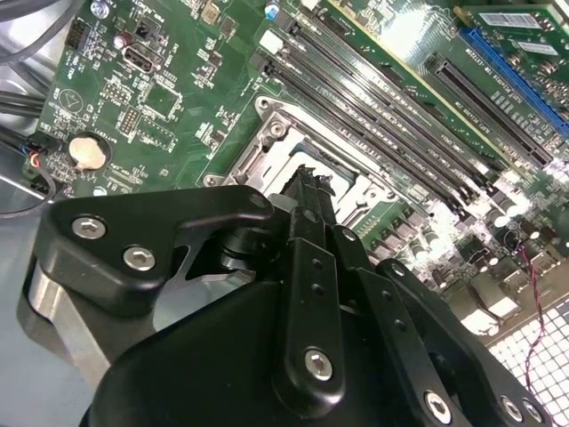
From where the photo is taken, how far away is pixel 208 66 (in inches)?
6.97

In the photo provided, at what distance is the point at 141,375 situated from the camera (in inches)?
2.13

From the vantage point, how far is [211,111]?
0.189 metres

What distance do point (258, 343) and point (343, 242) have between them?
0.058m

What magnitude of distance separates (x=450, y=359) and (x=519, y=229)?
17.6cm

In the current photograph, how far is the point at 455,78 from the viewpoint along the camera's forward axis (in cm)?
17.1

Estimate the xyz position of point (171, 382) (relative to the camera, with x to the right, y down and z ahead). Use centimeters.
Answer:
(-1.8, 2.7, 5.5)

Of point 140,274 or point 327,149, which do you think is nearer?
point 140,274

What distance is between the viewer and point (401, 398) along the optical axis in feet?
0.214

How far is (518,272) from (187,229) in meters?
0.230

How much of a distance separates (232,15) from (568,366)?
259 millimetres

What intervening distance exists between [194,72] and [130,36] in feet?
0.109

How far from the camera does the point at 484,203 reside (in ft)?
0.650

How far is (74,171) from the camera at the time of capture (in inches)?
8.17

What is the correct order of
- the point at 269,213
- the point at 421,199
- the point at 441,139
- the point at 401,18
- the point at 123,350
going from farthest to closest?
the point at 421,199 > the point at 441,139 > the point at 401,18 > the point at 269,213 > the point at 123,350

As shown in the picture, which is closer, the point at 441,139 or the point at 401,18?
the point at 401,18

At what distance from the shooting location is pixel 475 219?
203 millimetres

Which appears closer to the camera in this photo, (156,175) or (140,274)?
(140,274)

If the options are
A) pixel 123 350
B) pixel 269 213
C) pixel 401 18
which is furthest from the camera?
pixel 401 18

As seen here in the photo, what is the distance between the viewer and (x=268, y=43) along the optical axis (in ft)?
0.513

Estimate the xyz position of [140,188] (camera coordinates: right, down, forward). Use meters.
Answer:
(-0.086, -0.014, 0.214)

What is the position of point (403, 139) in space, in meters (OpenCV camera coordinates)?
(0.067, -0.040, 0.195)

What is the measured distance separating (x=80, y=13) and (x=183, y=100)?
0.059 m
